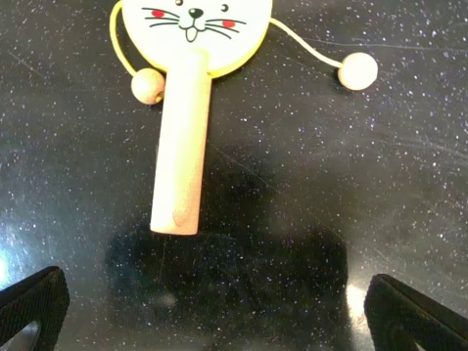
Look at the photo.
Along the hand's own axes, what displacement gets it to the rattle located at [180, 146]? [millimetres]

Left by 12 millimetres / up by 36 millimetres / forward by 19 millimetres.

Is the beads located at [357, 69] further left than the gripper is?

No.

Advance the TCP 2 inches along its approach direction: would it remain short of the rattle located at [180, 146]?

No.

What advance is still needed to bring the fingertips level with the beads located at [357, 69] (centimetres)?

4 centimetres.

